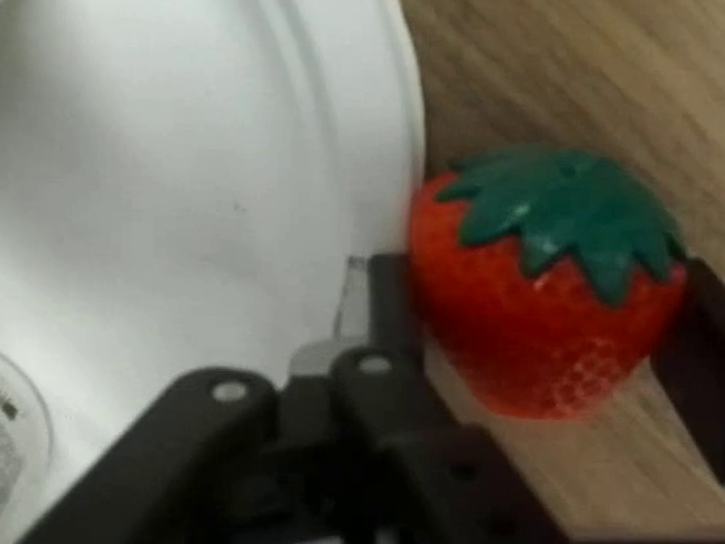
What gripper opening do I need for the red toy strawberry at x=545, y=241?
My estimate is 42 mm.

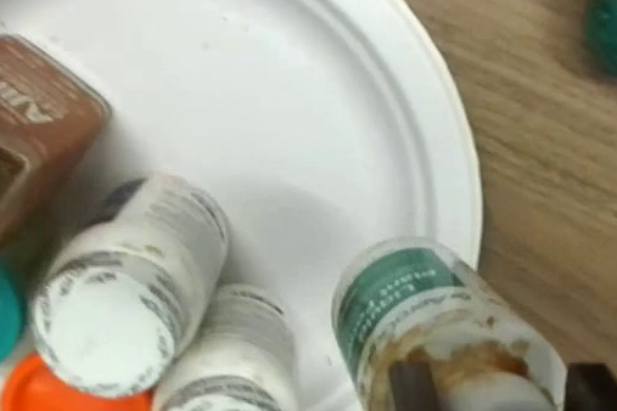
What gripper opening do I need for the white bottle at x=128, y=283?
My estimate is 43 mm.

